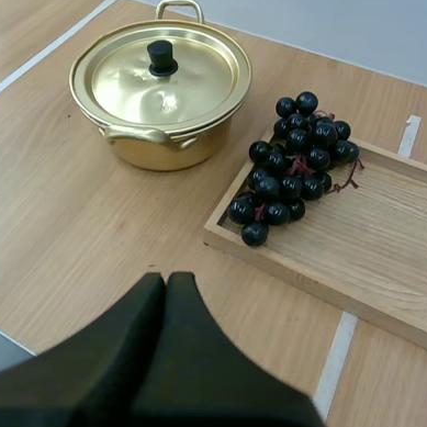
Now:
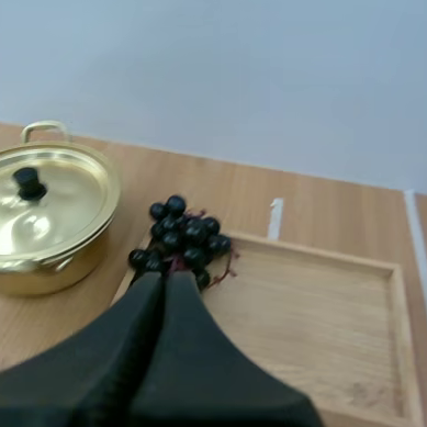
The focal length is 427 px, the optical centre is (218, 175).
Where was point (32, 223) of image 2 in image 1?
[161, 97]
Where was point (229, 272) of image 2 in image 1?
[351, 182]
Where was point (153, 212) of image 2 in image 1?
[280, 106]
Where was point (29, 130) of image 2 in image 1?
[164, 5]
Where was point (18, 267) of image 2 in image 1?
[147, 135]
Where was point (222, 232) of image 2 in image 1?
[350, 139]
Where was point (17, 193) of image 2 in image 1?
[148, 67]
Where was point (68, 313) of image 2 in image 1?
[184, 192]
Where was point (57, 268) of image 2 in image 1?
[182, 145]
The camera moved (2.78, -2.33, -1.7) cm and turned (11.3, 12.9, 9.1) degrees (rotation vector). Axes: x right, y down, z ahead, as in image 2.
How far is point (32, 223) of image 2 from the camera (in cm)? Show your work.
Same point in image 1: (161, 97)
Lens distortion: small
Without the rotation = (161, 97) rotated by (-11.3, -12.9, -9.1) degrees = (54, 198)
Parallax in y = 198 - 223 = -25 px
Pixels from centre = 198 - 175 = 23 px
Depth = (focal length * move down - pixels from centre * move ahead) / parallax = (427 * (-2.33) - 23 * (-1.7)) / (-25) = (-994.91 - (-39.1)) / (-25) = -955.81 / (-25) = 38.2 cm
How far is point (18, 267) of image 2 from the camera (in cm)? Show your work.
Same point in image 1: (147, 135)
Lens distortion: small
Without the rotation = (147, 135) rotated by (-11.3, -12.9, -9.1) degrees = (43, 240)
Parallax in y = 240 - 267 = -27 px
Pixels from centre = 240 - 175 = 65 px
Depth = (focal length * move down - pixels from centre * move ahead) / parallax = (427 * (-2.33) - 65 * (-1.7)) / (-27) = (-994.91 - (-110.5)) / (-27) = -884.41 / (-27) = 32.8 cm
